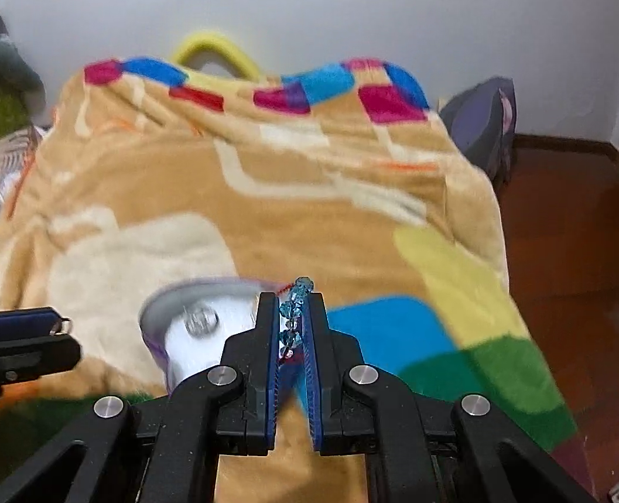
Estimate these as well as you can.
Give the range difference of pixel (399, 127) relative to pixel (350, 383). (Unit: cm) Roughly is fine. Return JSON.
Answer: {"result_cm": 49}
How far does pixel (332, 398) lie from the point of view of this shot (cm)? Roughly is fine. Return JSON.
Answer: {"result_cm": 8}
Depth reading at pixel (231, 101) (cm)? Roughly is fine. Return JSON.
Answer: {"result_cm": 65}
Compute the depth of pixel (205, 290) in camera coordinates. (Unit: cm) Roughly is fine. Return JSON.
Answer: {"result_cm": 23}
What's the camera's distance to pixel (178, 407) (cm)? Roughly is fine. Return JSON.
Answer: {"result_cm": 7}
